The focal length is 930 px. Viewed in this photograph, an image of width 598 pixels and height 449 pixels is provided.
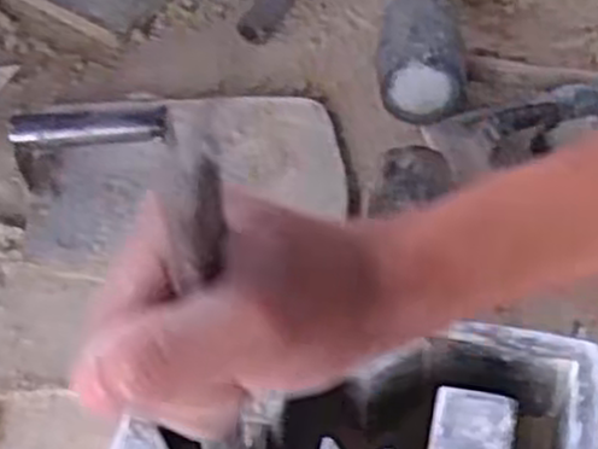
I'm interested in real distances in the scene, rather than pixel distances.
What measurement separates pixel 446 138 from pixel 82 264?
28.5 centimetres

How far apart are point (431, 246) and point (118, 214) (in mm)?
428

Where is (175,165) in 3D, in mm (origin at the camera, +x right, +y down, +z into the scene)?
(-91, -44, 705)

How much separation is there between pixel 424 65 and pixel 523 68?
10.6cm

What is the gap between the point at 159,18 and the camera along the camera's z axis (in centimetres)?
79.3

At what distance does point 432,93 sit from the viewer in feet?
2.248

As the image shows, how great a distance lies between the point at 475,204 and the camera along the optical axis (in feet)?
0.988

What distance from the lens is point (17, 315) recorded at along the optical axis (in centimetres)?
64.9

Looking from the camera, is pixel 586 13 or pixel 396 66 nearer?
pixel 396 66

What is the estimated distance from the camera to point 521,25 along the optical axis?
0.805m

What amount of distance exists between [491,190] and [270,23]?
1.663ft

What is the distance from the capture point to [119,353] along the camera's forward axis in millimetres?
253

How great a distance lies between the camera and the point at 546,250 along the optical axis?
30.1 centimetres

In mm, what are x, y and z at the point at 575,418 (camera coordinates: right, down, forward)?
(136, 95, 454)

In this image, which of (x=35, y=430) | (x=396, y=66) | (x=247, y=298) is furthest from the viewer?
(x=396, y=66)

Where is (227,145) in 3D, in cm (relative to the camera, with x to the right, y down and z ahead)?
(-5.4, -6.1, 71.6)

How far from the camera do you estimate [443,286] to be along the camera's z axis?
0.295 m

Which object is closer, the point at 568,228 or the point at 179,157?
the point at 568,228

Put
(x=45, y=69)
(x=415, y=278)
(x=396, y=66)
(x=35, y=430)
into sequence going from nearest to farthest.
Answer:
(x=415, y=278)
(x=35, y=430)
(x=396, y=66)
(x=45, y=69)

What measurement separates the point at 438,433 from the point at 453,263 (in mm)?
186

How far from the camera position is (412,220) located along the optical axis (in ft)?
0.971

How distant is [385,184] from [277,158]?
3.78 inches
